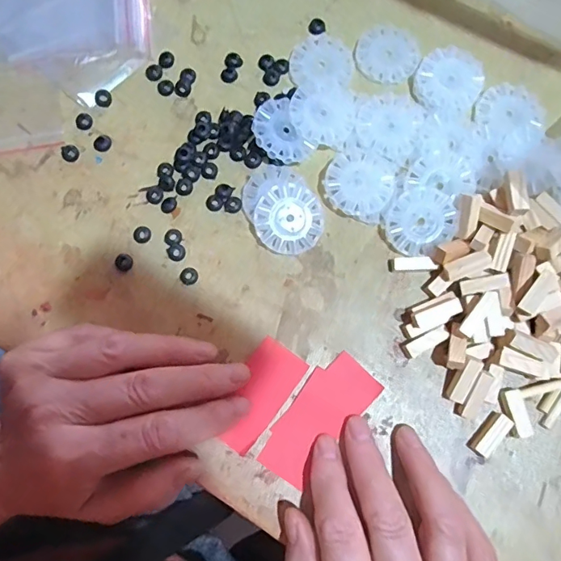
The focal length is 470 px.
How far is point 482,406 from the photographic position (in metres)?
0.259

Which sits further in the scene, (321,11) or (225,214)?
(321,11)

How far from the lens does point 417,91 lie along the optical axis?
29.0cm

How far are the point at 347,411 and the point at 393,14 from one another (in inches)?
9.86

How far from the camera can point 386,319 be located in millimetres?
269

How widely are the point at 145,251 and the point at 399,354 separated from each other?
0.512 feet

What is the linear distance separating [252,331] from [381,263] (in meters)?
0.084

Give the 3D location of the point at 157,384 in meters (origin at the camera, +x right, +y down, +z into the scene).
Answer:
(-0.058, 0.049, 0.223)

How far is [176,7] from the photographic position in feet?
1.006

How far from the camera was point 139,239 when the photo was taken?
0.274 metres

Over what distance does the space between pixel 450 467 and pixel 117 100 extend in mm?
289

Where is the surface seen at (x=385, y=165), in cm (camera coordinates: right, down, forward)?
(6.2, -6.7, 27.7)

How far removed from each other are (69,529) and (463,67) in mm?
435

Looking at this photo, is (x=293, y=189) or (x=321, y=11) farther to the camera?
(x=321, y=11)

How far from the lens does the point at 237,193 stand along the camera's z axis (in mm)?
282

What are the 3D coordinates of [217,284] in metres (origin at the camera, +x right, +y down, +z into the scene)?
(-0.036, 0.003, 0.270)

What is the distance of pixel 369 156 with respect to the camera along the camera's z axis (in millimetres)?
278

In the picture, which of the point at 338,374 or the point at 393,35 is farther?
the point at 393,35

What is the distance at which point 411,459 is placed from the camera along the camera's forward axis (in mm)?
238

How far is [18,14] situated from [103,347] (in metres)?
0.223

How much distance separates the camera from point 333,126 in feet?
0.921
